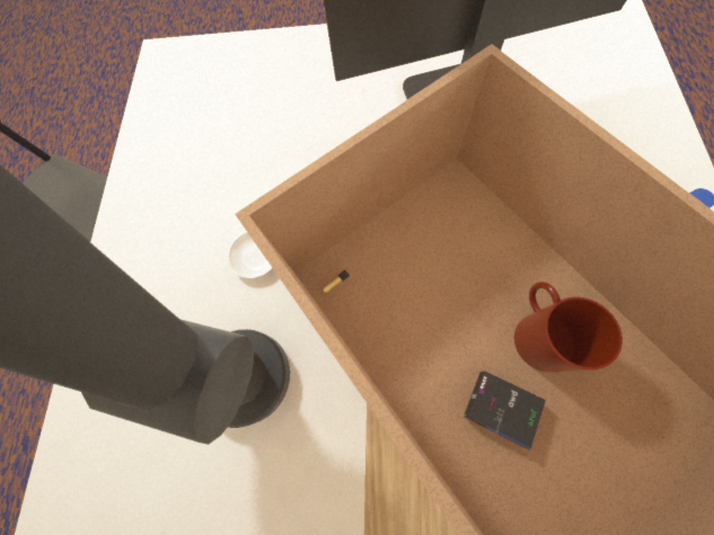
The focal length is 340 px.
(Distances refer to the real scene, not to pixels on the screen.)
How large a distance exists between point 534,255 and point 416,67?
0.48 metres

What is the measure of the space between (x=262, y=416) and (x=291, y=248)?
9.87 inches

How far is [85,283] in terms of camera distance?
0.19 m

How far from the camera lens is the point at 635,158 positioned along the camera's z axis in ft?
1.23

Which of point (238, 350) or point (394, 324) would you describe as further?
point (394, 324)

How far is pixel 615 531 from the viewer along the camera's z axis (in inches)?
17.44

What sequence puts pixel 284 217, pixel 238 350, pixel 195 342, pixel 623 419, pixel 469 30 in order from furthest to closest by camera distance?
pixel 469 30 > pixel 623 419 > pixel 284 217 > pixel 238 350 > pixel 195 342

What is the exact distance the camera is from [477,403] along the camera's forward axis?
47.8 cm

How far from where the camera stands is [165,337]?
0.27m

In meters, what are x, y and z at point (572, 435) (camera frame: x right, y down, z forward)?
(0.307, 0.240, 0.482)

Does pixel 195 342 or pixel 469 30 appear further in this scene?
pixel 469 30

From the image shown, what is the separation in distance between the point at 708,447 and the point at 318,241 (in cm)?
62.5

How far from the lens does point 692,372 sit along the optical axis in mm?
486

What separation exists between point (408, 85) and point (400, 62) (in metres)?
0.14

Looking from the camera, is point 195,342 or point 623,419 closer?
point 195,342

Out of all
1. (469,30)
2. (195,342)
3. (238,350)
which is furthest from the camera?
(469,30)

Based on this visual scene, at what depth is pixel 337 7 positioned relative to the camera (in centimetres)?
46.8

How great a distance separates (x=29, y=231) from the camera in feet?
0.52

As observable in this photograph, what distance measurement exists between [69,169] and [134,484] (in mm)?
1305

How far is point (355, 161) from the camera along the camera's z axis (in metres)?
0.44

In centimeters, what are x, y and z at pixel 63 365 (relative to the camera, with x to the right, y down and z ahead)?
(-17.4, 5.8, 19.9)

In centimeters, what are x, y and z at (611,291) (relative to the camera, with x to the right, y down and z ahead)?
(39.2, 3.7, 51.9)

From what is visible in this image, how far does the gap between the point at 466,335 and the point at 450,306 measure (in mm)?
50
